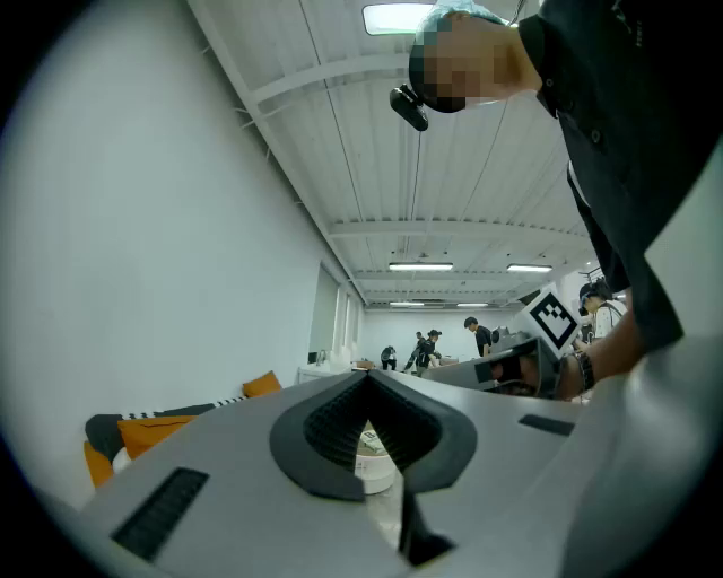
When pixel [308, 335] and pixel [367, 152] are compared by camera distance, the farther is pixel [308, 335].
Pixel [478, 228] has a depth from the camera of 211 cm.
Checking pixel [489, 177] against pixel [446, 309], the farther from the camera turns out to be pixel [446, 309].
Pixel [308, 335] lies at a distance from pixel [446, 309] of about 426 cm.
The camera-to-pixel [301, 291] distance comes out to 208 cm.
